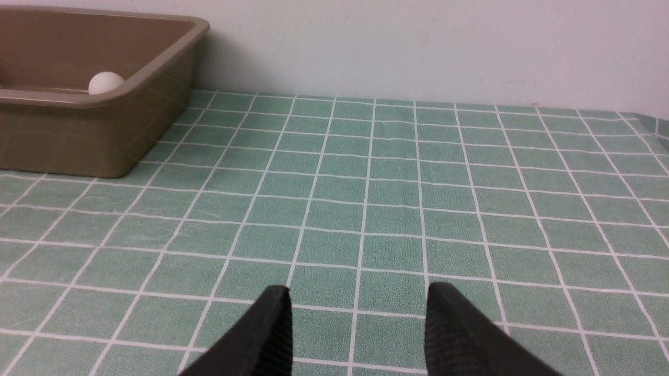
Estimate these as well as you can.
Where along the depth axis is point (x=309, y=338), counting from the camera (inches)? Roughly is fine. 11 in.
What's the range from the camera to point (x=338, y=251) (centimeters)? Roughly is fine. 35 cm.
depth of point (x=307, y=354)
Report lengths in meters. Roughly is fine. 0.28 m.
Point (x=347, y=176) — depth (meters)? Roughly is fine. 0.44 m.
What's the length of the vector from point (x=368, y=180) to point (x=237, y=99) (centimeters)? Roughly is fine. 22 cm.
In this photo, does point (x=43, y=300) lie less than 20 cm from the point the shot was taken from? No.
